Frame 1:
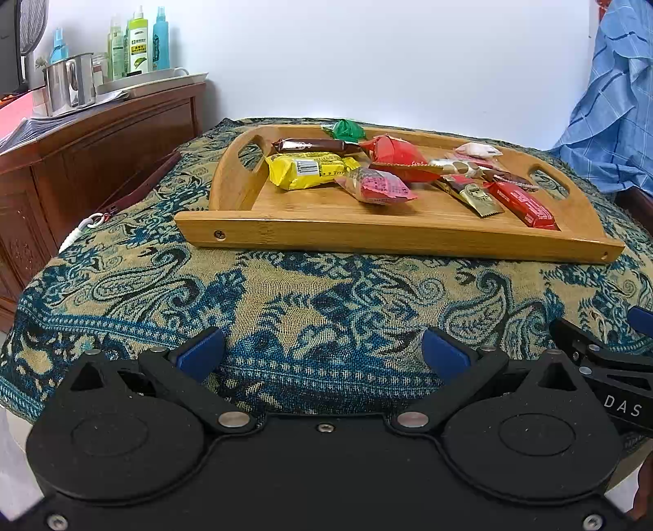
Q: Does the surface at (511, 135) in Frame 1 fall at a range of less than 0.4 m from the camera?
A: No
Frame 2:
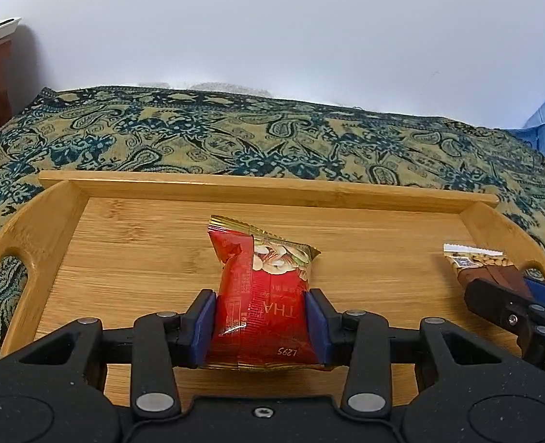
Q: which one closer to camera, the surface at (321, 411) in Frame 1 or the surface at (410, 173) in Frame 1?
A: The surface at (321, 411) in Frame 1
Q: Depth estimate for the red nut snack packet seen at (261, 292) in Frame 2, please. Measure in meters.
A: 0.147 m
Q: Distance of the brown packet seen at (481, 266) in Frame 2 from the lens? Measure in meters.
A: 0.190 m
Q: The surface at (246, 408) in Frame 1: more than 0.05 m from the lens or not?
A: Yes
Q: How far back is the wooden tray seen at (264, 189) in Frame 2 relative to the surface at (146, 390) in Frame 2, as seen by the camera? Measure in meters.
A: 0.187 m
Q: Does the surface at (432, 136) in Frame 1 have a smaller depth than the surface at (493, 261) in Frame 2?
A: No
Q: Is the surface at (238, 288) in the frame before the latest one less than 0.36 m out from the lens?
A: Yes
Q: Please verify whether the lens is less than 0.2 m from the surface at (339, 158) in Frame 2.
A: No
